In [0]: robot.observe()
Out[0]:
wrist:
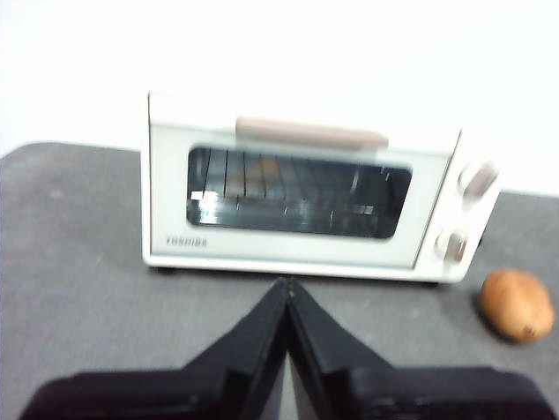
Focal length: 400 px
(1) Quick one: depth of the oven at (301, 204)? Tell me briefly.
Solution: The camera is 410 mm from the oven at (301, 204).
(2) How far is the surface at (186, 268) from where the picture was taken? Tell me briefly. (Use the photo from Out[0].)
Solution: 469 mm from the camera.
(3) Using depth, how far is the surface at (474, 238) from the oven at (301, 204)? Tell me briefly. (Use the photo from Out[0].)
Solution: I get 196 mm.
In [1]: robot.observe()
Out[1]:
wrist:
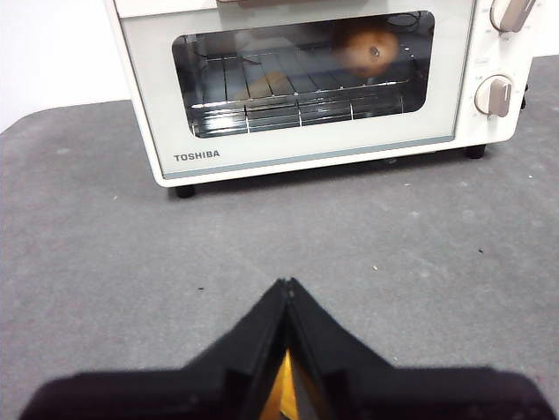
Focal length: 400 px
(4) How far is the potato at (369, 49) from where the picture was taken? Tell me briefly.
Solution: Maybe 347 mm.
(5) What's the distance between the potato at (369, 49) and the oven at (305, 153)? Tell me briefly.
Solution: Estimated: 109 mm.
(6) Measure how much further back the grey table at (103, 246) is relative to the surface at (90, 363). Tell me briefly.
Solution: Just about 105 mm.
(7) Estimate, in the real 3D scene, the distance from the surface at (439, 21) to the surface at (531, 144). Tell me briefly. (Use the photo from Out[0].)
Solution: Close to 333 mm.
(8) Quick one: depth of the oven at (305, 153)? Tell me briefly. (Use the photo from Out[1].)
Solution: That's 395 mm.
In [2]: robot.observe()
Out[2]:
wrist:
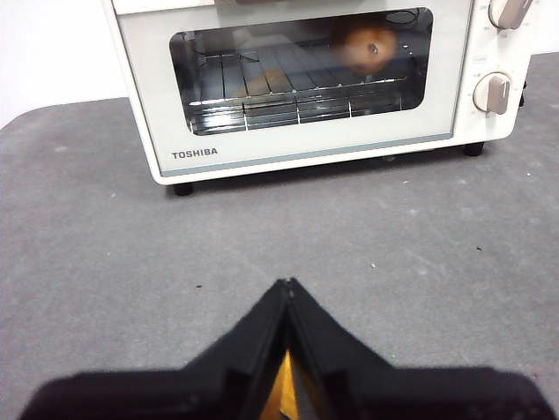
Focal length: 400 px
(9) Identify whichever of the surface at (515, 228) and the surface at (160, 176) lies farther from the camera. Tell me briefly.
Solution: The surface at (160, 176) is farther.
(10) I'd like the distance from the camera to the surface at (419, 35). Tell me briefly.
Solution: 345 mm from the camera.
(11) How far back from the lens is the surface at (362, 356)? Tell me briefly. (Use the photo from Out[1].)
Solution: 82 mm.
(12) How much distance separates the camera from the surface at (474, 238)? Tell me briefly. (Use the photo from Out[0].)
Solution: 437 mm from the camera.
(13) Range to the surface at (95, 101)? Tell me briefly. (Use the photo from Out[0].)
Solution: Roughly 747 mm from the viewpoint.
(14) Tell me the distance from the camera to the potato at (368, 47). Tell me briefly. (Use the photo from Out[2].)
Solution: Around 347 mm.
